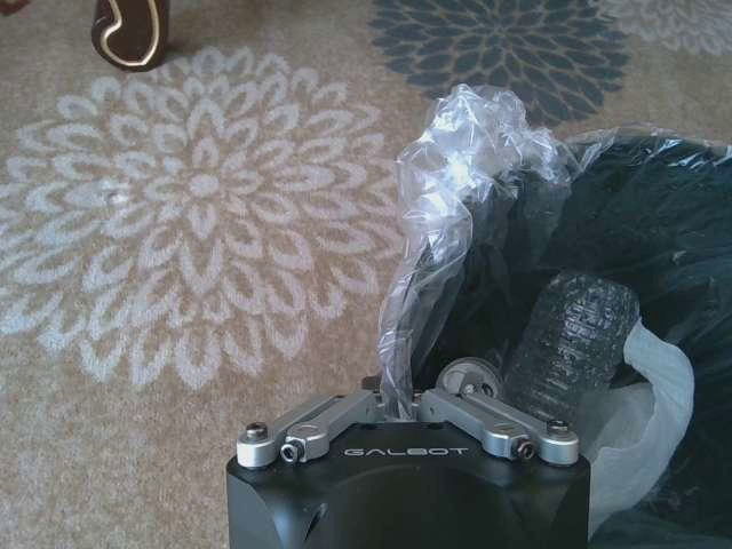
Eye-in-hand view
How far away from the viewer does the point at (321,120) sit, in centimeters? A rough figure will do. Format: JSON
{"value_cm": 55}
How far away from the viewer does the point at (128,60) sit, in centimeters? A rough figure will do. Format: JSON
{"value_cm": 55}
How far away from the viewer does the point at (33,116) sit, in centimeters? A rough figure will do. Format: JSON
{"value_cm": 52}
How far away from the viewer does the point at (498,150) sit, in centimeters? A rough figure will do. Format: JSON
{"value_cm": 19}
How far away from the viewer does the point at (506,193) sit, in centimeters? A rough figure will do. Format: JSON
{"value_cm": 19}
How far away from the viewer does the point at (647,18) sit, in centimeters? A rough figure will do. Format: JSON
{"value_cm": 69}
